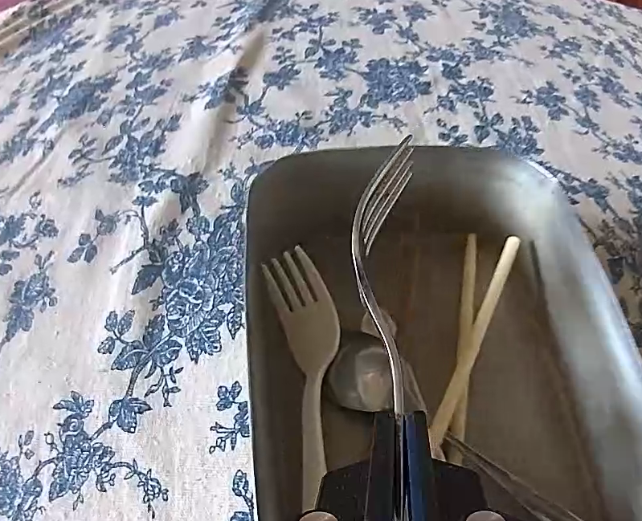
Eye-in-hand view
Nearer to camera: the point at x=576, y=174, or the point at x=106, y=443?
That's the point at x=106, y=443.

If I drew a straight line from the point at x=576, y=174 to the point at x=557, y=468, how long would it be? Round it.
Approximately 7 inches.

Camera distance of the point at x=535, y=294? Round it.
I'd say 8 inches.

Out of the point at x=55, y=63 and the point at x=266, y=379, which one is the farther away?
I'd go with the point at x=55, y=63.

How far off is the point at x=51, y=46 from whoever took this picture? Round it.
It's roughly 16 inches from the lens.

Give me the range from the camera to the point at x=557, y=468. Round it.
Looks like 6 inches.

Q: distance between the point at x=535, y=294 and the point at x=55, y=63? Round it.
Estimated: 17 inches.

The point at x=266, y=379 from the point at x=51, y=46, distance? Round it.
~17 inches

